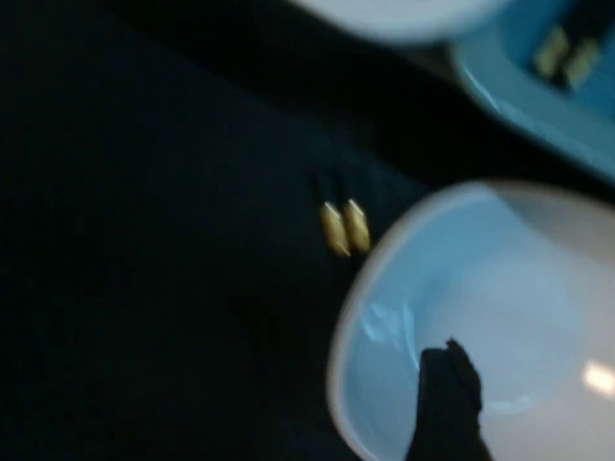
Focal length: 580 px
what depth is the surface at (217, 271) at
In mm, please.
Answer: 242 millimeters.
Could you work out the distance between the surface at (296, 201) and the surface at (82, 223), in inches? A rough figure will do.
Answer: 3 inches.
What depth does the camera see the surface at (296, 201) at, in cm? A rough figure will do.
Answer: 24 centimeters.
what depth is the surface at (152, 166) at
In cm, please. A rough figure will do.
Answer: 24 centimeters.
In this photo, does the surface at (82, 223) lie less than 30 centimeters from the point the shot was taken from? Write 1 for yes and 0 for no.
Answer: 1
